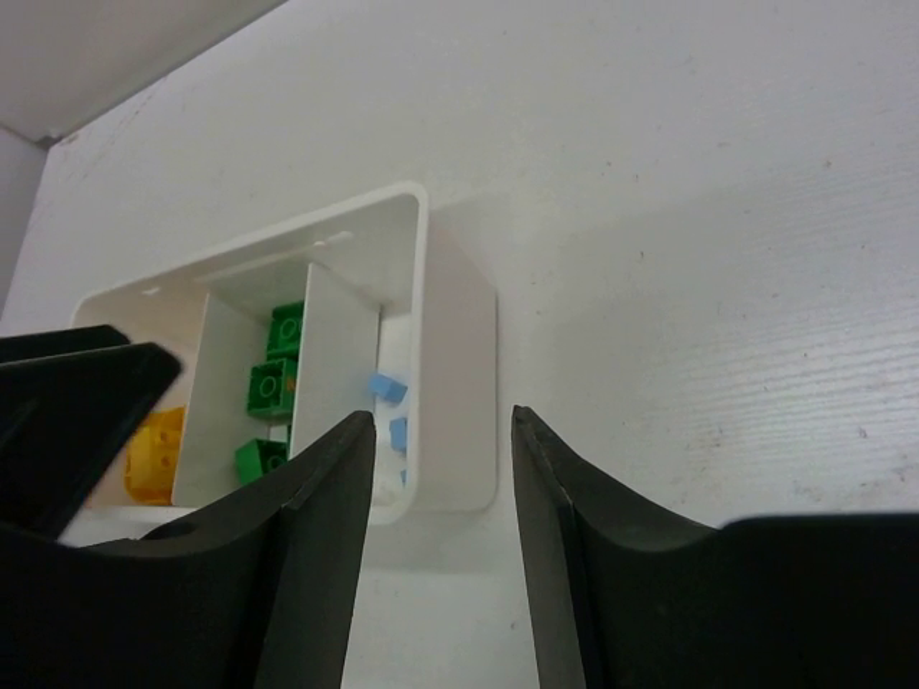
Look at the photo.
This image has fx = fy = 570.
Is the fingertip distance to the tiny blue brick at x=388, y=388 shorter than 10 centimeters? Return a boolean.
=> false
